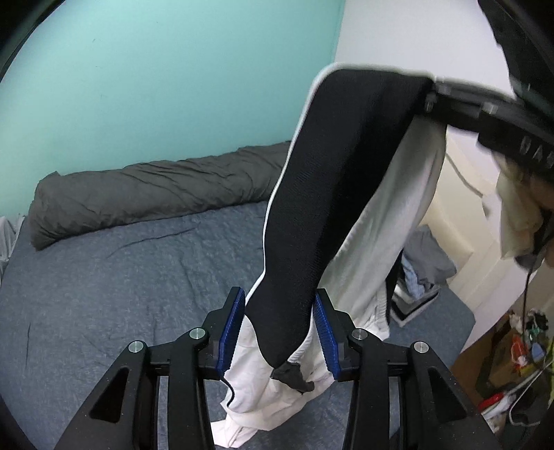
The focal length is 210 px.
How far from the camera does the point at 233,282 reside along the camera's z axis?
0.700 metres

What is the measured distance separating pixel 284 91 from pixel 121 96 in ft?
3.002

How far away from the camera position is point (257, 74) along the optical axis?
91.8 centimetres

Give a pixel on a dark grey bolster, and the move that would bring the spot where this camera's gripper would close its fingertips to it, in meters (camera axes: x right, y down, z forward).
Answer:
(149, 193), offset (-0.564, -0.233, 0.681)

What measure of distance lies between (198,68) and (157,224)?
2.637 feet

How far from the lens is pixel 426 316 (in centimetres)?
66.4

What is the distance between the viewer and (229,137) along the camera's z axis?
110.5cm

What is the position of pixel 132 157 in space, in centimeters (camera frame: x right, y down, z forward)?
(-75.0, -42.1, 87.0)

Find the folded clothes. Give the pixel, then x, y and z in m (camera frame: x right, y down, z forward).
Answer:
(422,273), at (0.412, 0.099, 0.495)

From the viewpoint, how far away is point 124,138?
785mm

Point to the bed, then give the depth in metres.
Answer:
(103,277), 0.561 metres

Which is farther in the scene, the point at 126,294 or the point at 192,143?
the point at 192,143

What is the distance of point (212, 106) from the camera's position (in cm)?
93.4

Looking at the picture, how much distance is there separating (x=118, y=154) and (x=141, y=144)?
0.436 feet

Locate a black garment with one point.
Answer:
(332, 187)

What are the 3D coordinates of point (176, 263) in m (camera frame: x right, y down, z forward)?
(-0.362, 0.091, 0.705)

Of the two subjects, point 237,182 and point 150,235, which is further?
point 237,182

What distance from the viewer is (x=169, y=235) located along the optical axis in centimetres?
80.1

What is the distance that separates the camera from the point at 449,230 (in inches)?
29.14

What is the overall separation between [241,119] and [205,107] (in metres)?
0.225

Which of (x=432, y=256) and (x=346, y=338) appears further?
(x=432, y=256)
